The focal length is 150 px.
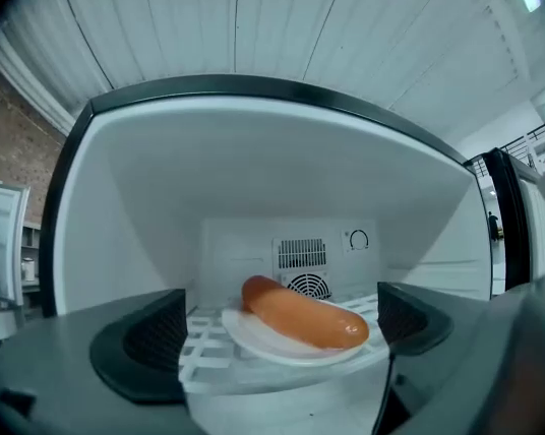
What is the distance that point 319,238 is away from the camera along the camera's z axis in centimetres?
26.6

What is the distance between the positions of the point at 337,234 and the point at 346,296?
0.115 meters

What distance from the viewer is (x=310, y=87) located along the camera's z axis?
7.1cm

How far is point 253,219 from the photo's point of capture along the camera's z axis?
25.2 centimetres

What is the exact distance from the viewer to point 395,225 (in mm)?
240

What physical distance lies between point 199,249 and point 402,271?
34.8 cm

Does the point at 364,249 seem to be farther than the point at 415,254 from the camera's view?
Yes

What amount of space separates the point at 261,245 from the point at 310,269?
0.094m

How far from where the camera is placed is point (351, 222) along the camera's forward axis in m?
0.278

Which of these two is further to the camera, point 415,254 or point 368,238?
point 368,238

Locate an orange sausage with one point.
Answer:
(302,317)

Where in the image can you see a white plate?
[260, 340]

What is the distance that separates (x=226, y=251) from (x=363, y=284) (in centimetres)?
26.2

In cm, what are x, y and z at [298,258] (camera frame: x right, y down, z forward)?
(4.4, 7.0, 25.3)

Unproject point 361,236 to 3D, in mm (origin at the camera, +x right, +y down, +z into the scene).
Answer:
(177, 38, 277)

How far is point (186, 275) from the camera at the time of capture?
17.5 cm

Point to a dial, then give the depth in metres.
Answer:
(358, 241), 0.275 metres

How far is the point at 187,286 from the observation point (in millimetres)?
175

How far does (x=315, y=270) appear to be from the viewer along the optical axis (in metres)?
0.252

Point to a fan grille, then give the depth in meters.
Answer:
(302, 256), 0.255 meters
